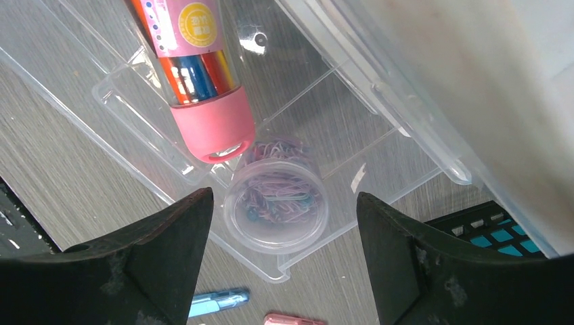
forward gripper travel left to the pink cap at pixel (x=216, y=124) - 0.033 m
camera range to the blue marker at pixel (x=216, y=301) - 0.349 m
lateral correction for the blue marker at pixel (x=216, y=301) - left
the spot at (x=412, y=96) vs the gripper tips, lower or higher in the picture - higher
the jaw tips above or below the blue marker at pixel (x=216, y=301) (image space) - above
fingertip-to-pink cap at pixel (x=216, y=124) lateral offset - 0.036 m to the left
